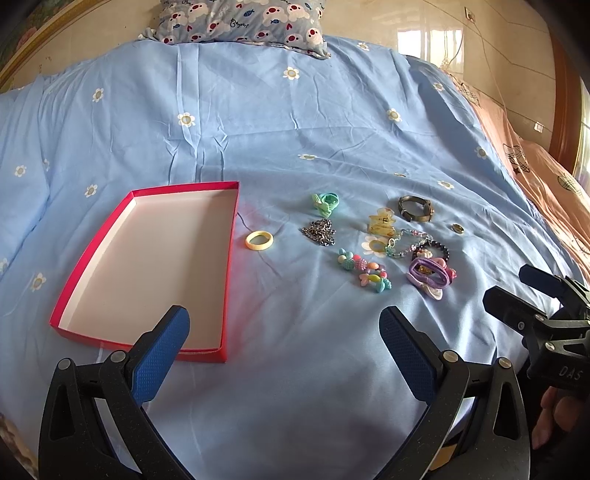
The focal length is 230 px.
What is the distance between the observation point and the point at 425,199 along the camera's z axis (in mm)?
327

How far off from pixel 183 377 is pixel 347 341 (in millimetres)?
139

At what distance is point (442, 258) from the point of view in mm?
243

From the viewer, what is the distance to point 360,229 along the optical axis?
0.302 meters

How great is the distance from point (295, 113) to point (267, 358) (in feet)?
1.900

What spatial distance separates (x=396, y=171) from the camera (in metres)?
0.455

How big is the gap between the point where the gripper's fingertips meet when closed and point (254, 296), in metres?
0.095

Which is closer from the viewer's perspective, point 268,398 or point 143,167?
point 268,398

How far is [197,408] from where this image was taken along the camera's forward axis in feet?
0.421

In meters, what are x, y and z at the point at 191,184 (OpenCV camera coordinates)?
(-0.157, -0.100, 0.356)

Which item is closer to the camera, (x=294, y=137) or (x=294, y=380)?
(x=294, y=380)

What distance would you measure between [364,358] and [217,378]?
11.8cm

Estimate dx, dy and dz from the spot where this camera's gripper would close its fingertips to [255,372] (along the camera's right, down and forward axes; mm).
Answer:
(-22, 65, 26)

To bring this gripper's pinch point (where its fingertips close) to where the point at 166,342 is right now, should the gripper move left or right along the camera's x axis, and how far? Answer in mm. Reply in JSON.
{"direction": "left", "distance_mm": 49}

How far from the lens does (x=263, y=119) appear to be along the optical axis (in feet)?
1.745

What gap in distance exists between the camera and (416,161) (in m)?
0.513

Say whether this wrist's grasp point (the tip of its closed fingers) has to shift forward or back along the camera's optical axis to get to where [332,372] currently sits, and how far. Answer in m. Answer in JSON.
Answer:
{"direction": "forward", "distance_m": 0.020}

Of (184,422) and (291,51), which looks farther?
(291,51)

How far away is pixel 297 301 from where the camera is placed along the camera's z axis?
8.26 inches

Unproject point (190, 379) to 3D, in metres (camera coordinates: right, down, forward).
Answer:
(-0.076, 0.110, 0.151)

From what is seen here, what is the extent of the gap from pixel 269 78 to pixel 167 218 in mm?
477

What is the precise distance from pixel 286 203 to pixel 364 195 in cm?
13.5

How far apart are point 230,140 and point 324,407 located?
22.20 inches

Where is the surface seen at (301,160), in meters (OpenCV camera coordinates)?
(0.037, -0.183, 0.478)

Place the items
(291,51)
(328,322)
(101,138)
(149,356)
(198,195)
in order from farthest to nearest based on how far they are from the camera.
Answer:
(291,51) > (101,138) > (198,195) > (328,322) > (149,356)

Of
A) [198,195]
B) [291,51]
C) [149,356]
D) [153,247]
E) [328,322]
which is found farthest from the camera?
[291,51]

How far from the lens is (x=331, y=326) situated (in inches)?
7.25
